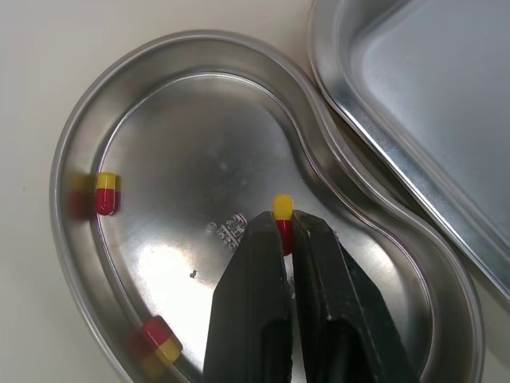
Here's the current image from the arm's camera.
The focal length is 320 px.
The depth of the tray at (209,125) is 14 centimetres.
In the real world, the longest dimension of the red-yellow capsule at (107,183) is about 2 centimetres.
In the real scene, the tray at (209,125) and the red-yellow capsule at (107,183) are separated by 5 centimetres, point to point.
